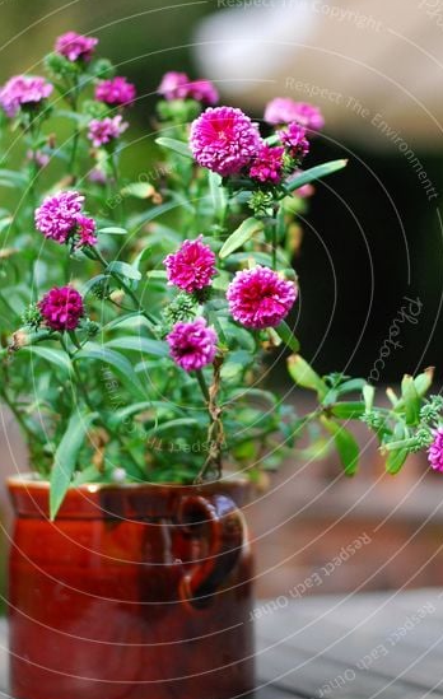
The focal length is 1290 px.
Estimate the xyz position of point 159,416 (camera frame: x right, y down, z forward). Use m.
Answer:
(-0.05, 0.05, 0.99)

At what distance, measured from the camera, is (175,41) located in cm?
451

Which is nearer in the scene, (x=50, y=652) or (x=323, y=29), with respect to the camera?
(x=50, y=652)

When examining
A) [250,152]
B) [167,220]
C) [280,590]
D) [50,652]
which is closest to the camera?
[250,152]

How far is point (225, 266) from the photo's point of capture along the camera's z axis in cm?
111

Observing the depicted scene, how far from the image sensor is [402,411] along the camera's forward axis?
0.87 metres

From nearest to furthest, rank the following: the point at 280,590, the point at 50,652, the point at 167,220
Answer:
the point at 50,652
the point at 167,220
the point at 280,590

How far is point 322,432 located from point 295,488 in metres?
0.97

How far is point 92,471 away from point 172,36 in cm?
376

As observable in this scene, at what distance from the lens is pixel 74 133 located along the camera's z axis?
103cm

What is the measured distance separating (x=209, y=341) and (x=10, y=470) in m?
1.76

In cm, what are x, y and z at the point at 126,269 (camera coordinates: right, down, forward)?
(-6, -5, 85)

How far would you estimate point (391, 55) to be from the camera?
285 cm

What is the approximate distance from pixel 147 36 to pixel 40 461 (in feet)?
12.3

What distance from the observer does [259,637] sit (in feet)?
4.24

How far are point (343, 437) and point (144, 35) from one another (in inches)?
151

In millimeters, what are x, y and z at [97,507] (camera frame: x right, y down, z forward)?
(-91, 116, 947)

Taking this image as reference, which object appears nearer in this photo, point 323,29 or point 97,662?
point 97,662

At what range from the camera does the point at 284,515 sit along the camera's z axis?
119 inches

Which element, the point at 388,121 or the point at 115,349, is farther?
the point at 388,121

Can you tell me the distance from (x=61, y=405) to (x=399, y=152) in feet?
11.3

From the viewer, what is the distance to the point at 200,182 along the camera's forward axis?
3.43ft

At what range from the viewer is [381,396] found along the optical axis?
11.0 feet
